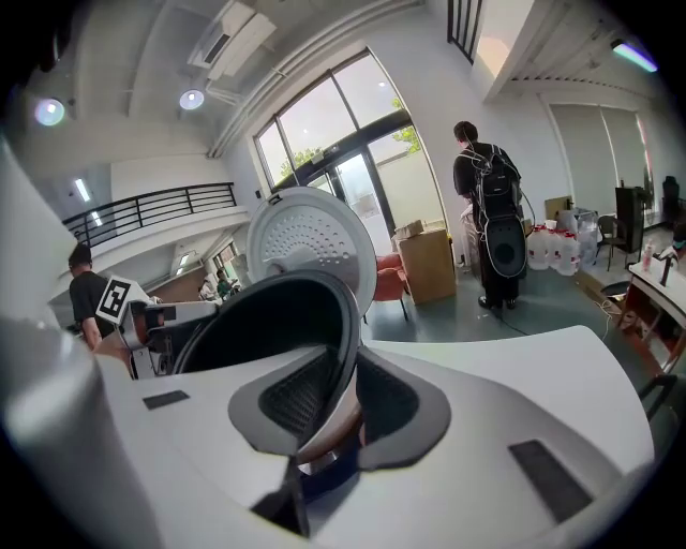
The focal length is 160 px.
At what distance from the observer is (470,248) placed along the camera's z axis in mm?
1840

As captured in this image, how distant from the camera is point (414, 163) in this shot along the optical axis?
2.333 meters

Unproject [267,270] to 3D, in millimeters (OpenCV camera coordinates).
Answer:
(-153, 5, 309)

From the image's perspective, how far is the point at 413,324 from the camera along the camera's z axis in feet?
5.100

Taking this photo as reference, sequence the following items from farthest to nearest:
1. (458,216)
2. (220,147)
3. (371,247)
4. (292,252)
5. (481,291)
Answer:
1. (220,147)
2. (458,216)
3. (481,291)
4. (292,252)
5. (371,247)

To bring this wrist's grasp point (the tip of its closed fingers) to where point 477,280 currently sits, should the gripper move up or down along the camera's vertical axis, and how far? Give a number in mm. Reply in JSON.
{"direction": "down", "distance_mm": 103}

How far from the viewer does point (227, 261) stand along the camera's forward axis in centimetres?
545.2

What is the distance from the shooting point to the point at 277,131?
123.78 inches

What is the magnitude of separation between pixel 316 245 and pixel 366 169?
10.142 feet

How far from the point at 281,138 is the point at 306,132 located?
2.366 ft

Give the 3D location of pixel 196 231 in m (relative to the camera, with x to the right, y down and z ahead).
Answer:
(-3.401, -0.867, 2.952)

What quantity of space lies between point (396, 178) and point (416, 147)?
642mm

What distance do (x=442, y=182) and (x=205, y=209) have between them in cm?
524.5

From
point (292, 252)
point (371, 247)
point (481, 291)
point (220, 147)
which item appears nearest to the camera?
point (371, 247)

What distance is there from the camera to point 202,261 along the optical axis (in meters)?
5.608

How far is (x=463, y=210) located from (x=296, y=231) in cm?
273.4

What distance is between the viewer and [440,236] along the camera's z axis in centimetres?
154.0

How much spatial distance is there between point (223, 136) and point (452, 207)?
5.565m

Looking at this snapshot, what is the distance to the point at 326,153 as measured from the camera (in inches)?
111.64

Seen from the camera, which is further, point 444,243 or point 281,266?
point 444,243

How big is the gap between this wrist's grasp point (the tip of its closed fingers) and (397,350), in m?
0.448

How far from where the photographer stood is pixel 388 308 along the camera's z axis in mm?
2014

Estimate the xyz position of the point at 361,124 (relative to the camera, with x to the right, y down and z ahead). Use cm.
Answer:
(33.4, -262.9, 238.9)

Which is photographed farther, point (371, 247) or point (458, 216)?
point (458, 216)

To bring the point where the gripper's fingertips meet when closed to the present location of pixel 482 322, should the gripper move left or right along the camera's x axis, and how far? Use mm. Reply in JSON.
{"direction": "right", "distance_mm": 1263}

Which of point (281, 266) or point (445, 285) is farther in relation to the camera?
point (445, 285)

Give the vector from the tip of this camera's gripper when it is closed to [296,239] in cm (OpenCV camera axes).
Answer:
(-7.4, -10.3, 16.4)
